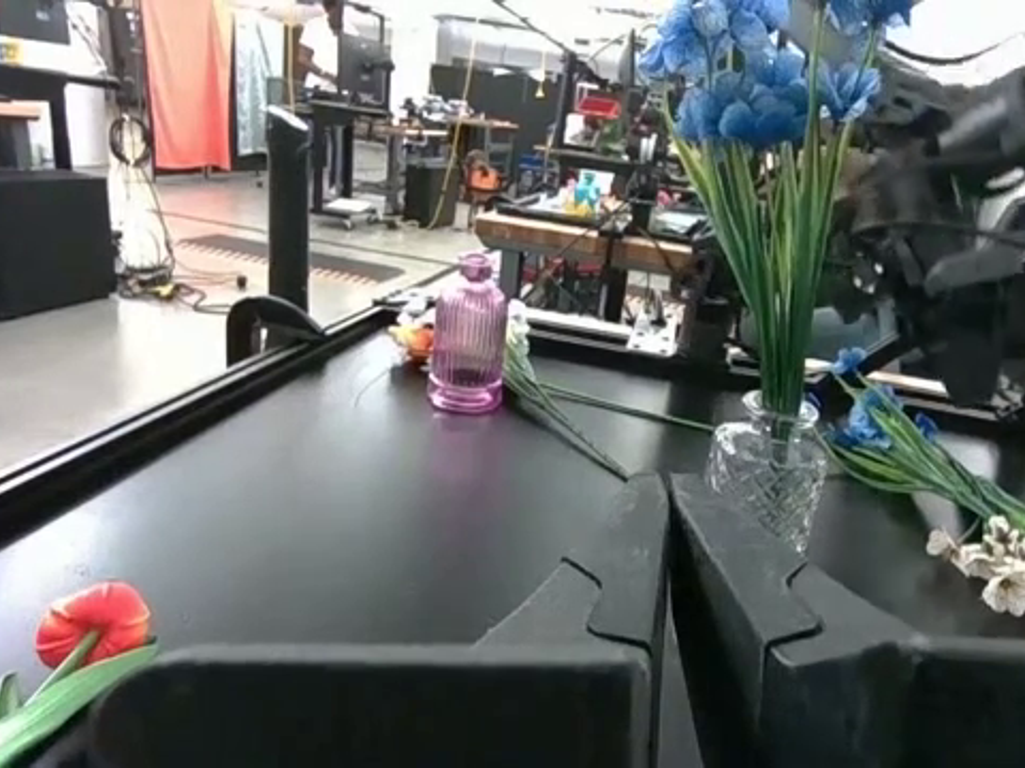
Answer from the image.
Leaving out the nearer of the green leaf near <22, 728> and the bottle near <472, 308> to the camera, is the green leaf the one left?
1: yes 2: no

2

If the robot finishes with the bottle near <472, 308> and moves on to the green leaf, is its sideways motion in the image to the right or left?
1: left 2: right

1

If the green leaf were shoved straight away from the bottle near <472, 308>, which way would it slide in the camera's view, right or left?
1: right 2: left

2

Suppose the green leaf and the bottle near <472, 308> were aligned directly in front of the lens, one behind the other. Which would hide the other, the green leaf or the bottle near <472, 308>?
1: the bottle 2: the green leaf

2

